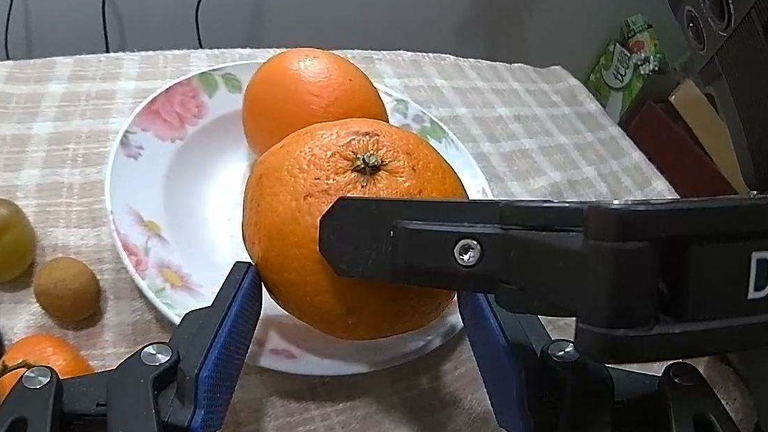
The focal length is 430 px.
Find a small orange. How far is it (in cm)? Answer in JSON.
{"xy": [52, 351], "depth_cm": 10.1}
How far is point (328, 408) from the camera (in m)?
0.141
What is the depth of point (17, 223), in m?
0.132
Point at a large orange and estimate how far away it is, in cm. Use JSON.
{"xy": [304, 85], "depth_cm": 18.3}
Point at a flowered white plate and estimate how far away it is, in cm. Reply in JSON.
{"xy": [180, 158], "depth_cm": 19.1}
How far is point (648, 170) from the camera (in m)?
0.355
